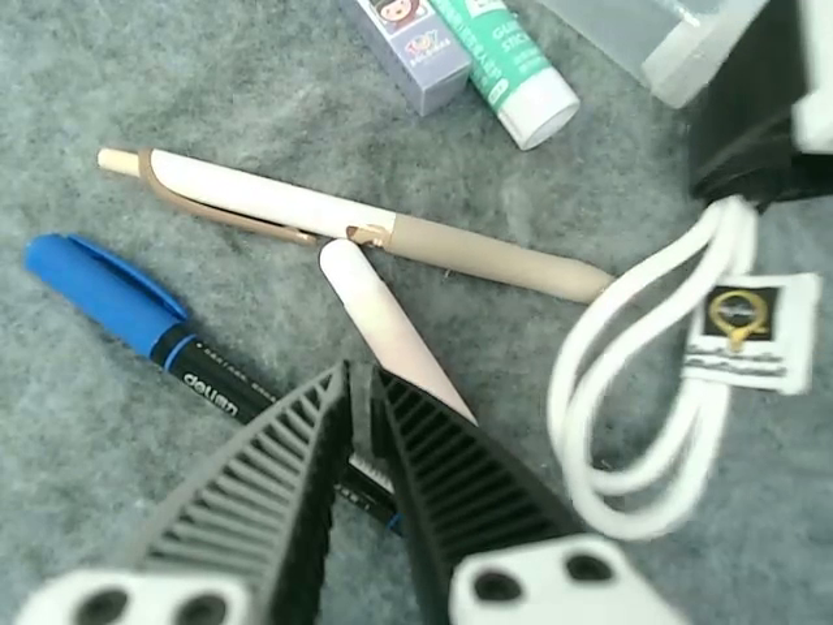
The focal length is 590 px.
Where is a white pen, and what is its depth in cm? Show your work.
Pixel: (392, 332)
Endpoints: (374, 353), (413, 326)
Span in pixels = sqrt((413 - 374)**2 + (353 - 326)**2) = 47 px
Actual span ~ 1.3 cm
Depth = focal length * actual span / span in pixels = 590 * 1.3 / 47 = 16.3 cm
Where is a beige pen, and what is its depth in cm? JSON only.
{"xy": [353, 228], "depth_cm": 16.8}
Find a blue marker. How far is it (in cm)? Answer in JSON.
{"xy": [106, 293], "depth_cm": 15.8}
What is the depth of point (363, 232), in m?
0.169
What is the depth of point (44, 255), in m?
0.160
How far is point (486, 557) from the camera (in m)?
0.076
